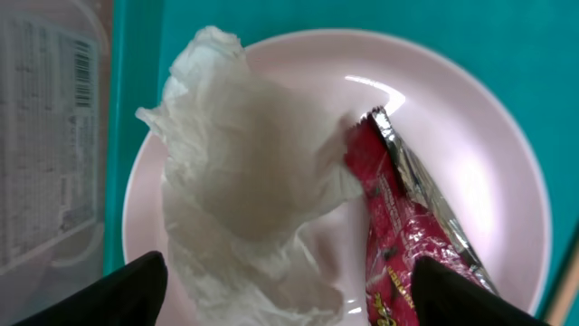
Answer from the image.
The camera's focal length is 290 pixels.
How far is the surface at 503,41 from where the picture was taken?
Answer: 0.137 m
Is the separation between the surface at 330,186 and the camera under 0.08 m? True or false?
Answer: false
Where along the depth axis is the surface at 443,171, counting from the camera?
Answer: 0.139 m
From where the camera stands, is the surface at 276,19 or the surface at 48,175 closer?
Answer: the surface at 48,175
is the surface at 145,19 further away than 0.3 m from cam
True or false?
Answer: false
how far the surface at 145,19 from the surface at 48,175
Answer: 0.082 m
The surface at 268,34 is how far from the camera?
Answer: 0.143 m
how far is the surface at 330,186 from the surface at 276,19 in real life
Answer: 0.084 m
